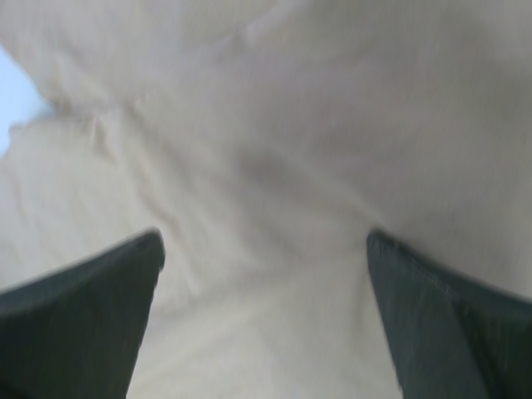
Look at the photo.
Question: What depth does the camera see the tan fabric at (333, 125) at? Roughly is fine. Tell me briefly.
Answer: The depth is 143 millimeters.

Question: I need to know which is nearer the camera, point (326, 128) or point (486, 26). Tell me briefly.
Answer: Point (486, 26) is closest.

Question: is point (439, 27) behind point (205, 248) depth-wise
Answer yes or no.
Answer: no

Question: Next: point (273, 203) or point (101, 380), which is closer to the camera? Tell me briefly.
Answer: Point (101, 380) is closest.

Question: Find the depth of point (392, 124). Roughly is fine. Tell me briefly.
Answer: 133 millimeters, roughly.

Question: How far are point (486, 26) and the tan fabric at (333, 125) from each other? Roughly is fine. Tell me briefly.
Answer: About 61 millimeters, straight-line.

